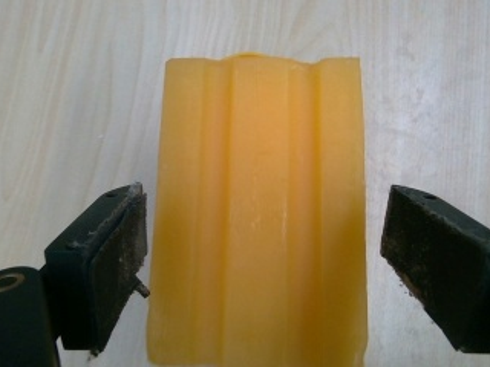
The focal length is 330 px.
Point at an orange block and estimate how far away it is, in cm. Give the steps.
Pixel: (259, 207)
Edge pixels: (156, 210), (363, 210)
Apparent size = 363 − 156 = 207 px
Actual size ≈ 6.9 cm
Distance from the camera = focal length × actual size ÷ apparent size = 330 × 6.9 ÷ 207 = 11.0 cm
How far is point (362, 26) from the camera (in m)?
0.210
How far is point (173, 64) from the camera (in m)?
0.120
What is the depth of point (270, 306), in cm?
10.6
